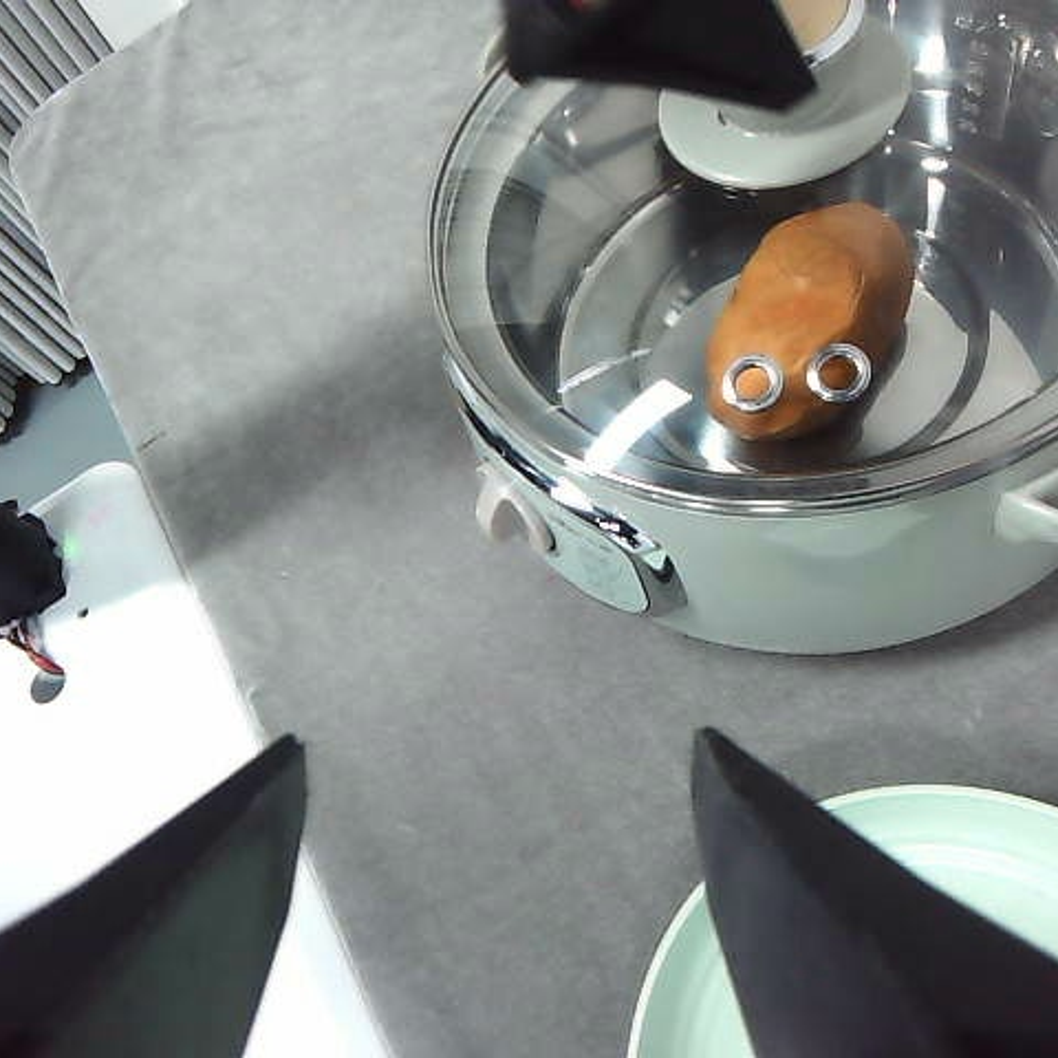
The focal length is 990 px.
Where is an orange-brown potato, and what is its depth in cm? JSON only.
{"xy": [825, 281], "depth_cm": 33.3}
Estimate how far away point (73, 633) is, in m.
0.49
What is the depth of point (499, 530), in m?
0.35
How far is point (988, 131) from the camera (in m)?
0.36
